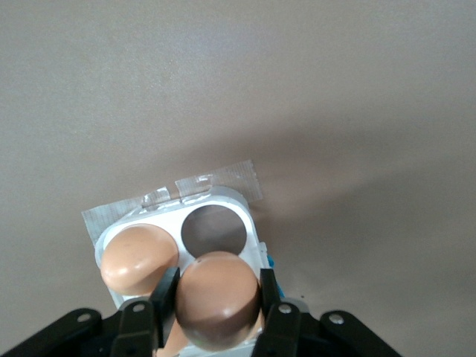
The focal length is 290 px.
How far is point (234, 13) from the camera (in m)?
0.184
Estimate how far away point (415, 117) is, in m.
0.200
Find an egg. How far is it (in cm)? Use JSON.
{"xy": [137, 256], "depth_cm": 16.0}
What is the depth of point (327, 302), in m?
0.231
